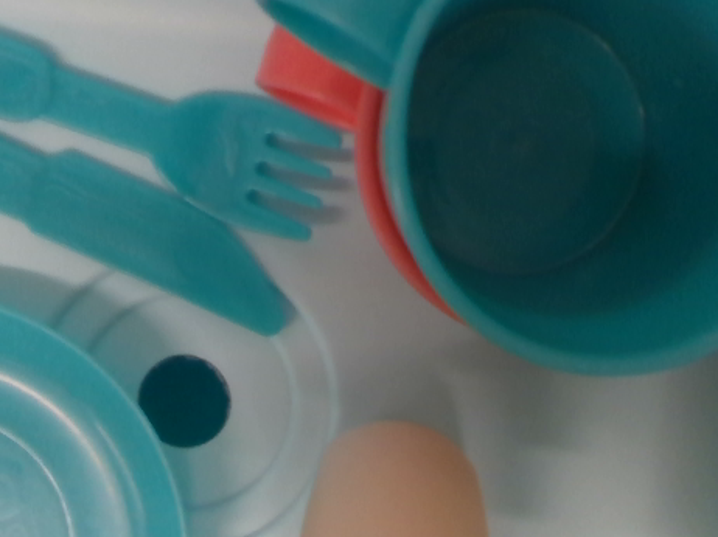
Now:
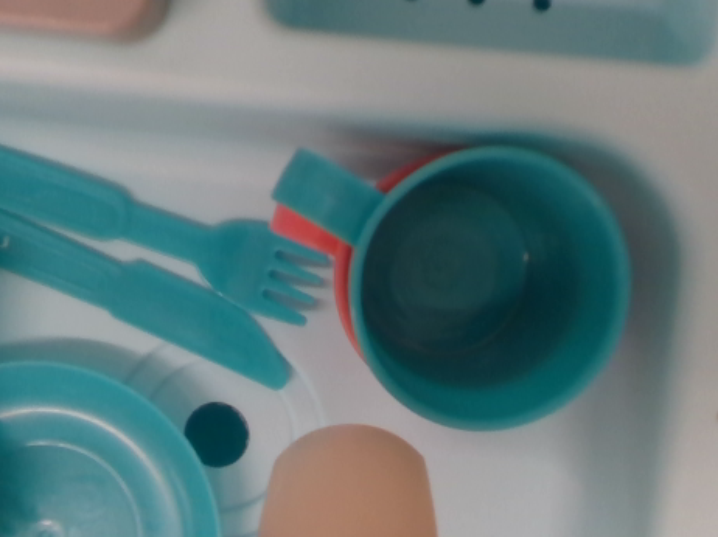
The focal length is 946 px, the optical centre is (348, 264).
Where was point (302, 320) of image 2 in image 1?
[305, 234]
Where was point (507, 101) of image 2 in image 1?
out of view
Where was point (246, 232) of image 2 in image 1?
[223, 107]
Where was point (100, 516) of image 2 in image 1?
[16, 517]
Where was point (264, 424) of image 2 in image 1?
[252, 386]
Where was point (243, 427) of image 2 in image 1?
[221, 391]
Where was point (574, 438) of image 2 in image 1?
[699, 403]
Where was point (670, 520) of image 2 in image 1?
out of view
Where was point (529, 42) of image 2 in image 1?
out of view
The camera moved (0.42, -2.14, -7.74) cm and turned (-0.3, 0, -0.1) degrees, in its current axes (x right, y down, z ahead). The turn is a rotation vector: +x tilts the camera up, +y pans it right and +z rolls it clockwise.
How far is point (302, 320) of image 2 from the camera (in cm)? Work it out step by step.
In image 1: (305, 234)
Lens distortion: small
With the camera's turn undone = (305, 234) rotated by (0.3, 0, 0.1) degrees = (305, 229)
Shift in y = 229 - 320 = -91 px
Pixels from centre = 229 - 264 = -35 px
Depth = (focal length * move down - pixels from centre * move ahead) / shift = (946 * (-2.14) - (-35) * (-7.74)) / (-91) = (-2024.44 - 270.9) / (-91) = -2295.34 / (-91) = 25.2 cm
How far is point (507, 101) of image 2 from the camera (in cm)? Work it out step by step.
In image 1: out of view, so can't triangulate
Depth by eye: about 19.3 cm
